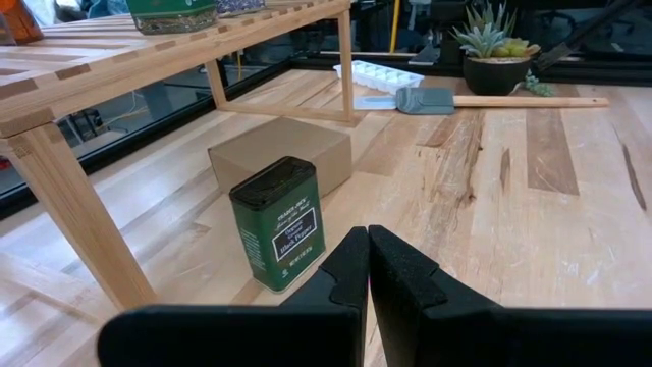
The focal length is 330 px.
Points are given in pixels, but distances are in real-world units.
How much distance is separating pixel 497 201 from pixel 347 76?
0.278m

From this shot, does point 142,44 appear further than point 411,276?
Yes

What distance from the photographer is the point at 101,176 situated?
1.443ft

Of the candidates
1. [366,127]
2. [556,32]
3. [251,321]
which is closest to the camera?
[251,321]

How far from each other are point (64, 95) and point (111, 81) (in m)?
0.025

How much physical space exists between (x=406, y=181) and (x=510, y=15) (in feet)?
1.424

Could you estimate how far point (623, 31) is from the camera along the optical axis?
580 mm

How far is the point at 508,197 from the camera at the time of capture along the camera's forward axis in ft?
1.066

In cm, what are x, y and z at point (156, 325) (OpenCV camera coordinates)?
(-1.9, 1.5, 3.6)

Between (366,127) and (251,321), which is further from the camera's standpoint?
(366,127)

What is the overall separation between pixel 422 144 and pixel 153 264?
337 mm

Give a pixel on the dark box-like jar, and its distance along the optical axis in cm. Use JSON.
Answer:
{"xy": [277, 234], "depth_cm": 23.1}

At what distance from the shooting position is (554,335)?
0.034 meters

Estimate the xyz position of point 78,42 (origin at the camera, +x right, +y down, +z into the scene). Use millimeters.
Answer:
(-173, -101, 226)

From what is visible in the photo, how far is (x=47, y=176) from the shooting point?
15.5 cm

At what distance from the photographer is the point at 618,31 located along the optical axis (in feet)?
1.906

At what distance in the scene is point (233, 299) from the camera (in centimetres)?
25.2

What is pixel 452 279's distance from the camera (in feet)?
0.222
